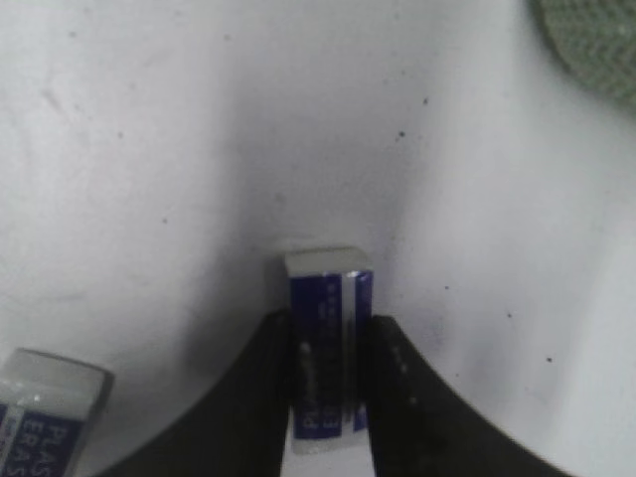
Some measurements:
(1) Point [486, 242] and point [333, 35]: which one is nearer to the camera?
Solution: point [333, 35]
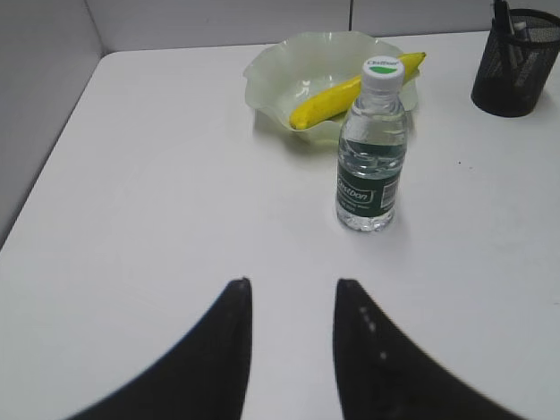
(2) Point [7, 93] and point [205, 133]: which one is nearer to the camera?
Solution: point [7, 93]
